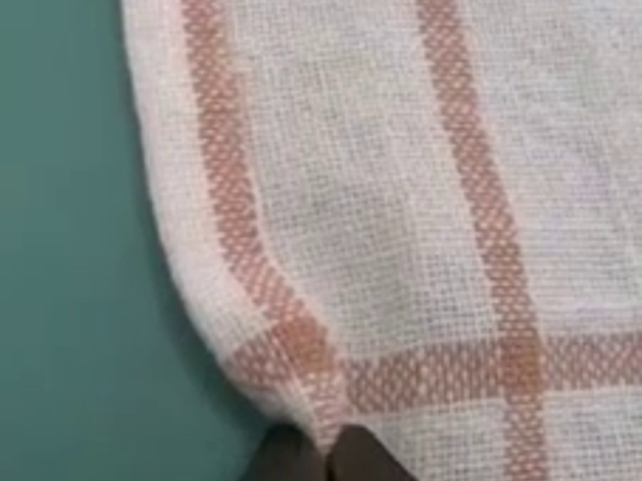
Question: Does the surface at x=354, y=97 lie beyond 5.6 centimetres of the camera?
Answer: Yes.

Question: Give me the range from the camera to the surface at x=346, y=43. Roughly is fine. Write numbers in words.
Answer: Thirteen centimetres.

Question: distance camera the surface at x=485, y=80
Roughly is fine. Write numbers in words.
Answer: Fourteen centimetres.

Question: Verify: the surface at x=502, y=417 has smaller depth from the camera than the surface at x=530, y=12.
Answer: Yes.

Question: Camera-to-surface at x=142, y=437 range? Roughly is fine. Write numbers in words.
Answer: Eleven centimetres.

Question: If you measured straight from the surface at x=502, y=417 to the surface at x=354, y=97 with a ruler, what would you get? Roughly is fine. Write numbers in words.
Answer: Five centimetres.

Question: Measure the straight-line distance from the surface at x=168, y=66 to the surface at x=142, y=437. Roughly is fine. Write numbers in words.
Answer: Five centimetres.

